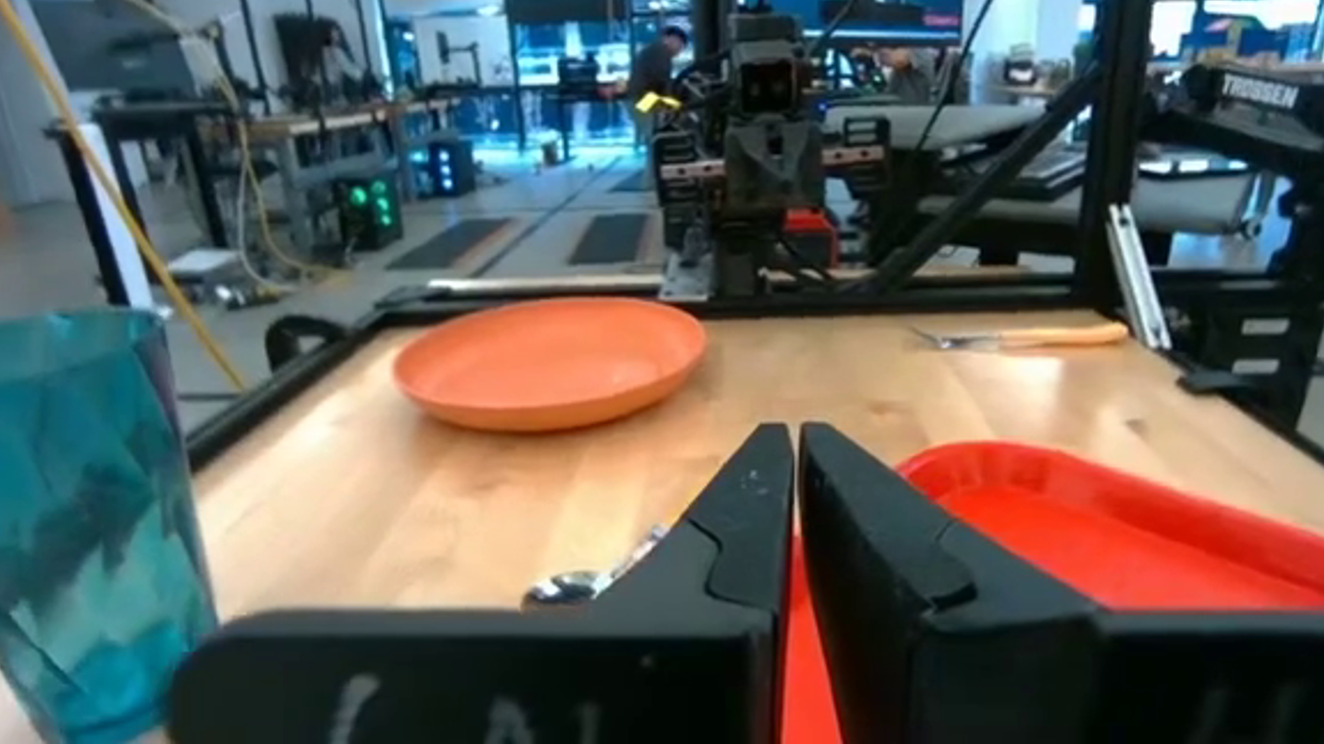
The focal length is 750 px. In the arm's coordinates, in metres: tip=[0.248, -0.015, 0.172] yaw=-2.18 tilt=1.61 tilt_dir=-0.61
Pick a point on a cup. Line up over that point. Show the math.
Cup: pixel (97, 570)
Where the gripper would land: below the picture
Error right in the picture: about -0.249 m
Error up in the picture: about 0.133 m
Picture right, in the arm's axes = (cos(yaw), sin(yaw)) = (cos(-2.18), sin(-2.18)) = (-0.572, -0.820)
Picture up, in the arm's axes = (-sin(yaw), cos(yaw)) = (0.820, -0.572)
Move = error right * picture right + error up * picture up = -0.249 * (-0.572, -0.820) + 0.133 * (0.820, -0.572) = (0.251, 0.128) m
New position = tip + move = (0.248, -0.015) + (0.251, 0.128) = (0.499, 0.113) m
Distance to move = sqrt(0.251^2 + 0.128^2) = 0.282 m
Already lined up (within 0.02 m)? 0.282 >= 0.02, so no
